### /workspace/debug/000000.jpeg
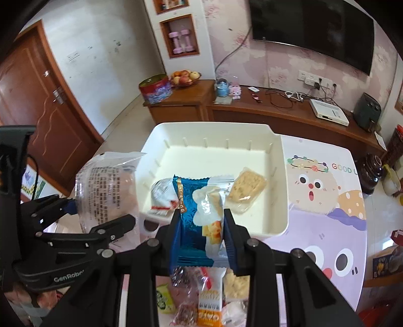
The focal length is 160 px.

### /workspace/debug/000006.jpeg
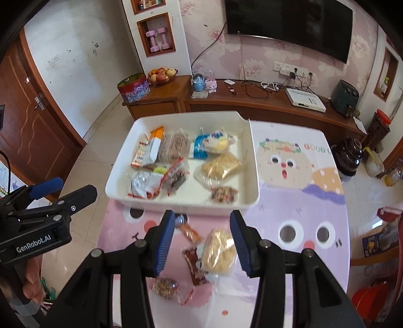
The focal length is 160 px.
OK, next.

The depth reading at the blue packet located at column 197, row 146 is 15.5 inches.
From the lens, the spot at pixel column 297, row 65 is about 35.2 inches away.
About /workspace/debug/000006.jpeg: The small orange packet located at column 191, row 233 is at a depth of 11.7 inches.
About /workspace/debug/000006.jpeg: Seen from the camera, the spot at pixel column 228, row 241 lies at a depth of 10.3 inches.
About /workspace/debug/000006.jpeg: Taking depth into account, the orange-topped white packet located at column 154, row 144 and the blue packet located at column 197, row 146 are 4.4 inches apart.
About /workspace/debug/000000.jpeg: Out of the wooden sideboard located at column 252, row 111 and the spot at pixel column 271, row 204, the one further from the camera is the wooden sideboard located at column 252, row 111.
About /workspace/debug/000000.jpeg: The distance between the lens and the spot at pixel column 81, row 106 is 51.5 inches.
